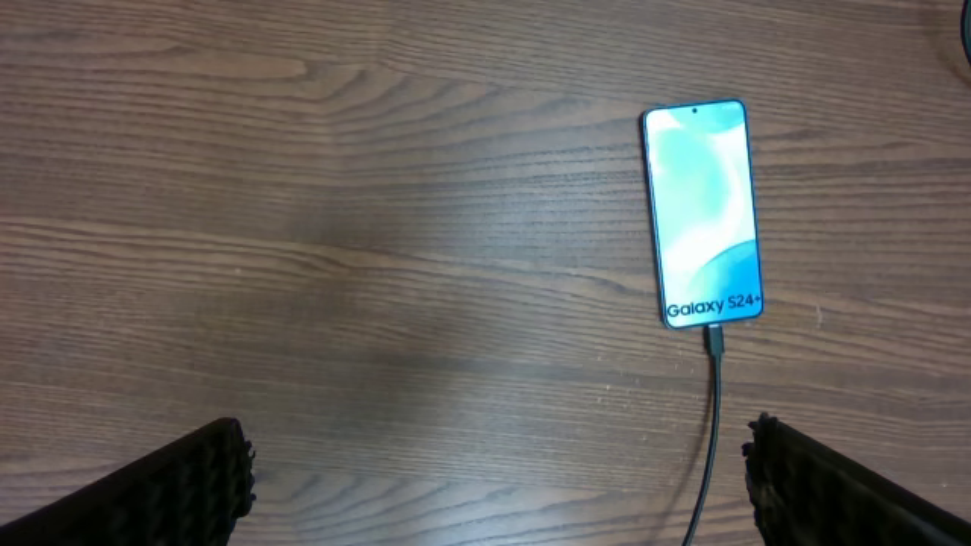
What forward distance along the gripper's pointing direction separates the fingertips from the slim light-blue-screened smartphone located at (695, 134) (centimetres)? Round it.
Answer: 28 cm
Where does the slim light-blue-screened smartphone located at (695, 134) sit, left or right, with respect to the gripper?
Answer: right
